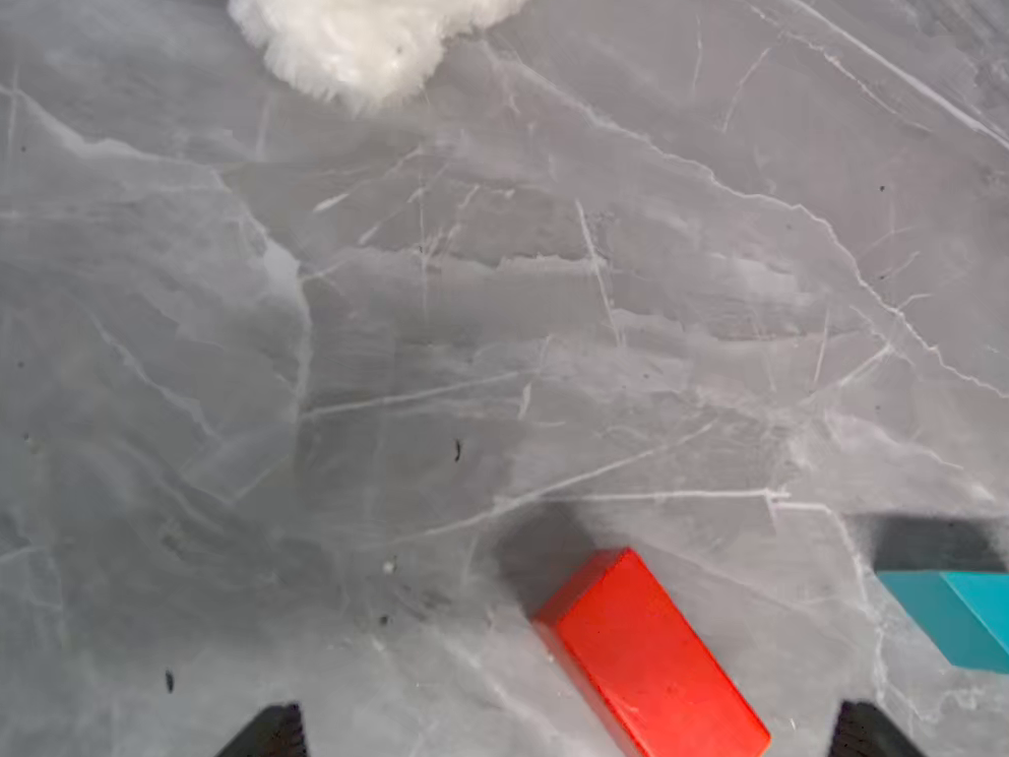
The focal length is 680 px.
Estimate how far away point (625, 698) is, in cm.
16.9
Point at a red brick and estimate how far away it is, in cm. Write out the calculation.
Location: (652, 685)
Endpoints: (603, 725), (708, 648)
Apparent size = sqrt((708 - 603)^2 + (725 - 648)^2) = 130 px
Real size: about 3.2 cm
Depth = focal length * real size / apparent size = 680 * 3.2 / 130 = 16.7 cm
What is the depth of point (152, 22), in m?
0.22
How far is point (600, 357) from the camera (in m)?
0.23
